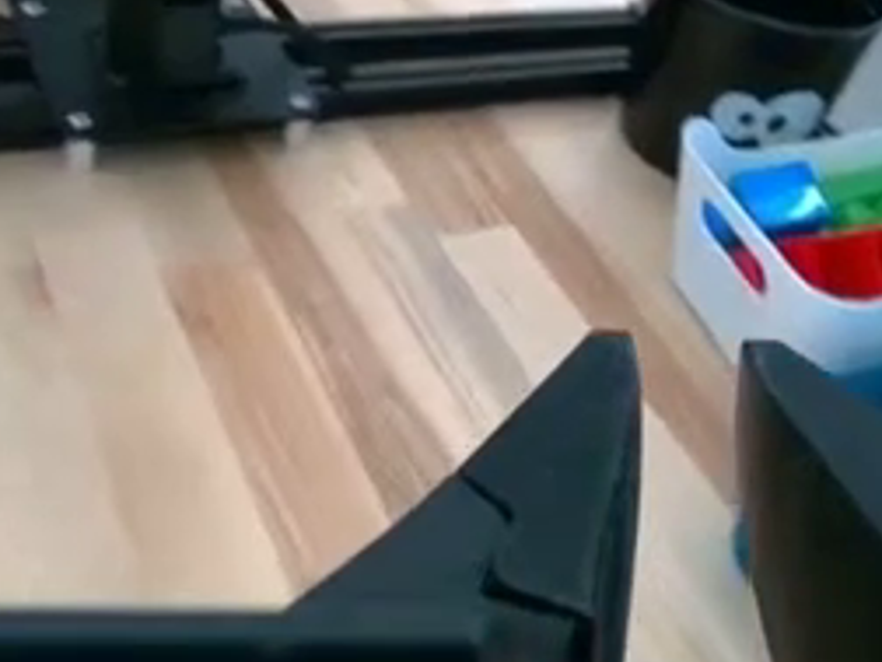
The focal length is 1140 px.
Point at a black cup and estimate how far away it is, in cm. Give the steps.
Pixel: (733, 19)
Edges: (638, 41), (854, 60)
Apparent size = √((854 − 638)² + (60 − 41)²) = 217 px
Real size ≈ 12.0 cm
Depth = focal length × real size ÷ apparent size = 1140 × 12.0 ÷ 217 = 63.0 cm
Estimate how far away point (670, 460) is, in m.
0.48
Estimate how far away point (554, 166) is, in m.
0.64
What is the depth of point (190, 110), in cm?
55.9
